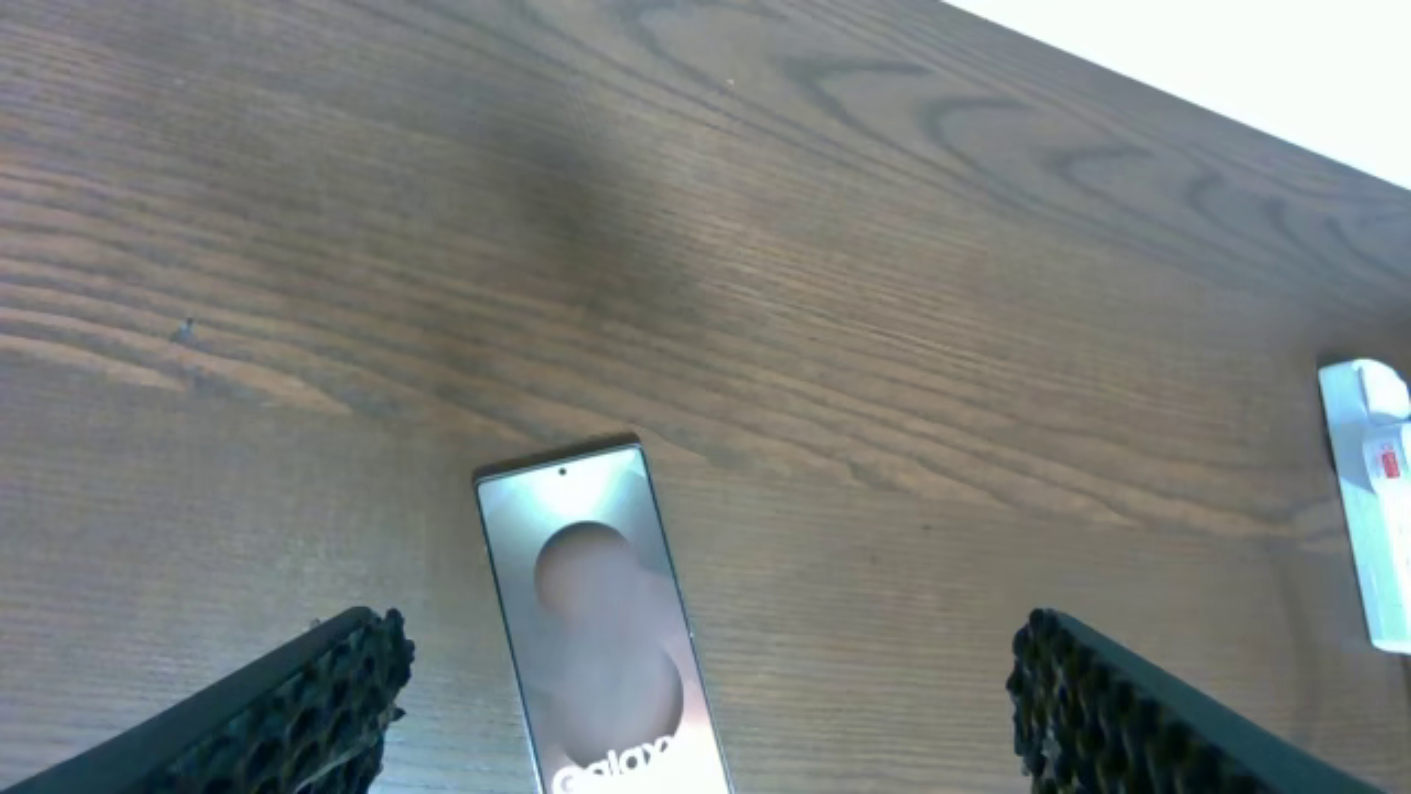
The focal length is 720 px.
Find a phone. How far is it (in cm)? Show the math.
Position in the image: (569, 517)
Opposite edges: (512, 651), (683, 611)
Span in the image = √((683 - 512)² + (651 - 611)²) = 176 px
Actual span ≈ 7.5 cm
Depth = focal length · actual span / span in the image = 720 · 7.5 / 176 = 30.7 cm
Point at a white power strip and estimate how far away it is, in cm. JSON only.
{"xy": [1363, 387], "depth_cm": 51.3}
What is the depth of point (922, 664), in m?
0.366
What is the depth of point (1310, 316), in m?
0.563
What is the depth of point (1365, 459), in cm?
50.1
